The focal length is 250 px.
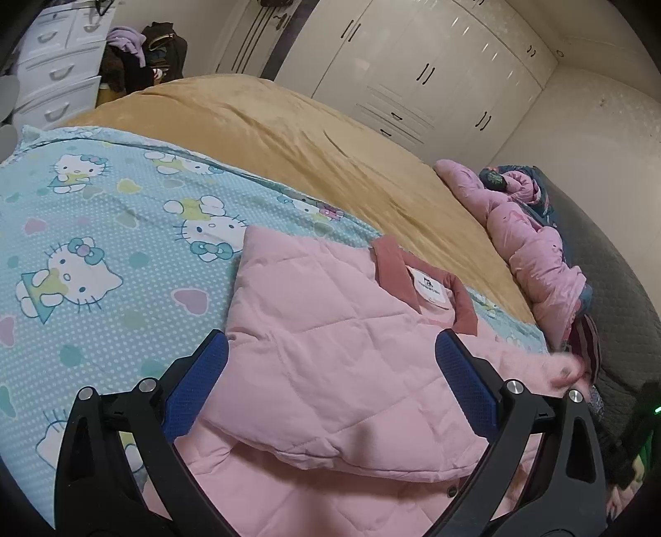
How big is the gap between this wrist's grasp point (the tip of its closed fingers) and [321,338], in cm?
5.7

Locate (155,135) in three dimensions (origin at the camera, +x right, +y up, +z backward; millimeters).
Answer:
(-314, 229, -335)

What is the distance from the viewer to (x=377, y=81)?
6.124 ft

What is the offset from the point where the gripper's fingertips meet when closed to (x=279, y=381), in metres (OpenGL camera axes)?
(-0.032, -0.041, -0.018)

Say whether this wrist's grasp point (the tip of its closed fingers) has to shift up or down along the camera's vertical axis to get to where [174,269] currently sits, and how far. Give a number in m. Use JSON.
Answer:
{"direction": "up", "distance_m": 0.028}

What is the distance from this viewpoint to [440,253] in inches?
22.58

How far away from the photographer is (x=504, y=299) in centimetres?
63.3

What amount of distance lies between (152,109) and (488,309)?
90.6 cm

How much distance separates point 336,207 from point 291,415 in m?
0.36

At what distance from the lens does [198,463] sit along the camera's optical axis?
0.353 ft

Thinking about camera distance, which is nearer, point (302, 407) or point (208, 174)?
point (302, 407)

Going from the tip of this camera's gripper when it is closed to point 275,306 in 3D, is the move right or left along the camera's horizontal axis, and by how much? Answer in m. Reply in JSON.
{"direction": "left", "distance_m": 0.040}

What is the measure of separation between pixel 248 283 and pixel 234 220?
143mm

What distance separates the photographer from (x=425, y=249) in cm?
53.7

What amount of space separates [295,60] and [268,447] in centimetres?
253.0

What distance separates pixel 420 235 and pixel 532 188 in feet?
3.76

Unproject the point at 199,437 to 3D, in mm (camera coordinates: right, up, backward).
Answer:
(-83, -111, -118)

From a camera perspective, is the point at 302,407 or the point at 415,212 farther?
the point at 415,212

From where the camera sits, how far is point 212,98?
573 millimetres

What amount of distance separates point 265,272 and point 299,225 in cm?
17.0

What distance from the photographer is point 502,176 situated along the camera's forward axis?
3.801 feet

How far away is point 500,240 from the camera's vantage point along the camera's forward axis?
39.75 inches

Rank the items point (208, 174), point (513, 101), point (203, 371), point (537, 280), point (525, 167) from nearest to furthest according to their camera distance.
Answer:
point (203, 371) → point (208, 174) → point (537, 280) → point (525, 167) → point (513, 101)

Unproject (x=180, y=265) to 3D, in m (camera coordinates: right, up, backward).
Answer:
(-0.152, -0.003, -0.227)

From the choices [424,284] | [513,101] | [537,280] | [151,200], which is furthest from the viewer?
[513,101]

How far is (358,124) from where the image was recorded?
1.32 meters
